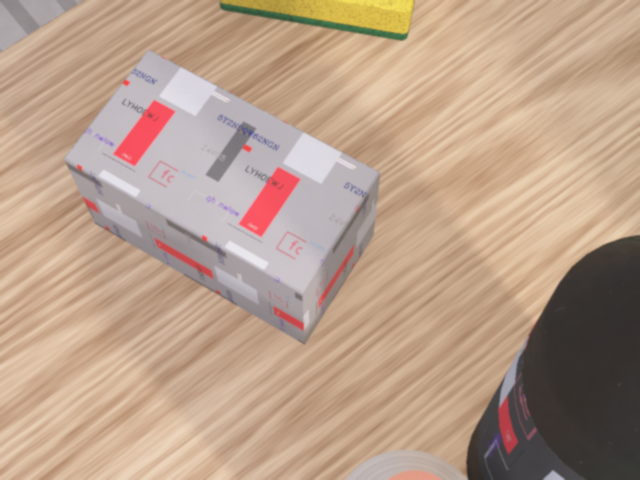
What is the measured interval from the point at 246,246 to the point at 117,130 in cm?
8.2

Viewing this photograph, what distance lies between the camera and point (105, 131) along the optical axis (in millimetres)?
478

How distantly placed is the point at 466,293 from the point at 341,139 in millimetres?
105

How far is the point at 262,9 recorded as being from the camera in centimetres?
58.1

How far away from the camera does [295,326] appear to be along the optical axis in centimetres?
49.6

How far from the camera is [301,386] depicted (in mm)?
507

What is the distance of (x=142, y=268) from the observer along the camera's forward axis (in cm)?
53.1

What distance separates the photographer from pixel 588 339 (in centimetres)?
30.1

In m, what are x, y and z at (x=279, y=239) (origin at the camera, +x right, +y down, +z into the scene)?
(-0.017, 0.000, 0.457)

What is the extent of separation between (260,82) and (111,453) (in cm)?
21.0

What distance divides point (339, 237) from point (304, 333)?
0.201 feet

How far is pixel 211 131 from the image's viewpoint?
47.8 cm

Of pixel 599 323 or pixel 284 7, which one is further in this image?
pixel 284 7

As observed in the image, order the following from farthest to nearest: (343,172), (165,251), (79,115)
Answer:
(79,115) > (165,251) > (343,172)

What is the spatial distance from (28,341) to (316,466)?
0.15 metres

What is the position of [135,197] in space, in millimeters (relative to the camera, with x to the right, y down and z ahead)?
(-81, -19, 466)

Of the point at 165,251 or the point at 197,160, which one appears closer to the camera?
the point at 197,160

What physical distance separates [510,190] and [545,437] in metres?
0.22

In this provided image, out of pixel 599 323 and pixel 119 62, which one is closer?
pixel 599 323

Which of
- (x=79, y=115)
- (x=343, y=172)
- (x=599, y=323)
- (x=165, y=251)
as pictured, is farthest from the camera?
(x=79, y=115)

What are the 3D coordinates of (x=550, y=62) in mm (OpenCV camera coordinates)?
(125, -96, 577)

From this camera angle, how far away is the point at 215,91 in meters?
0.49

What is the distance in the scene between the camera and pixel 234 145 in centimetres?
47.5
